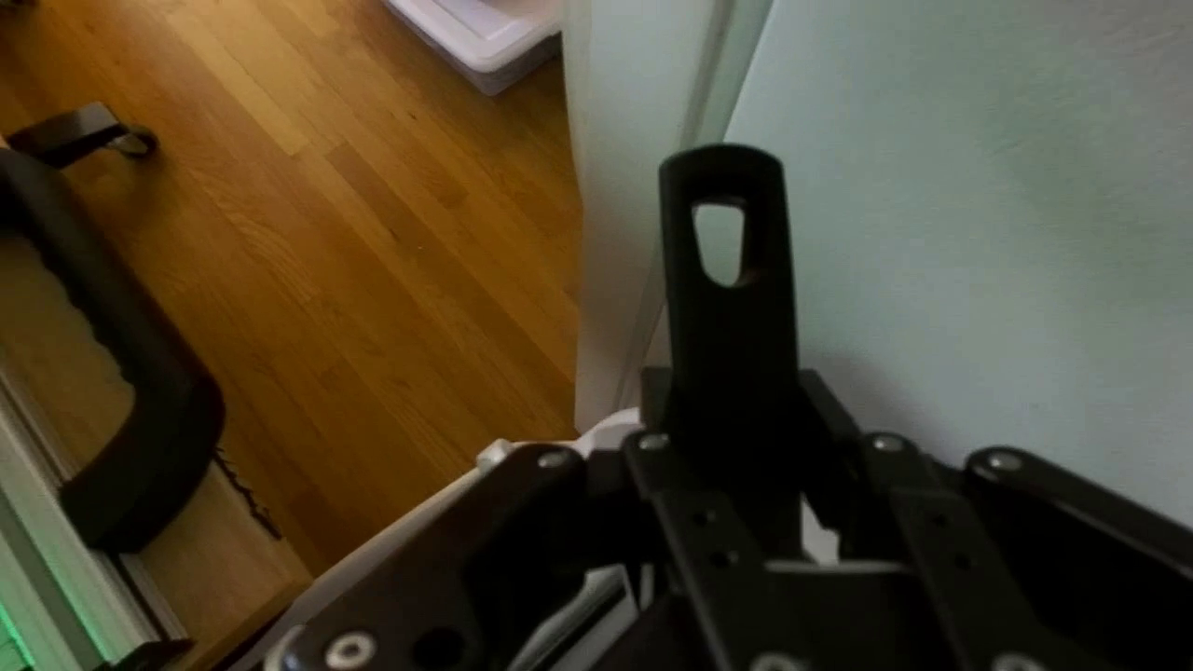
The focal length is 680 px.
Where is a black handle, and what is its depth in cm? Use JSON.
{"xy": [734, 362], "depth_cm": 15.0}
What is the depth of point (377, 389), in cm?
127.6
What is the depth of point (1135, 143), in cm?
18.3
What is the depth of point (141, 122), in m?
1.45
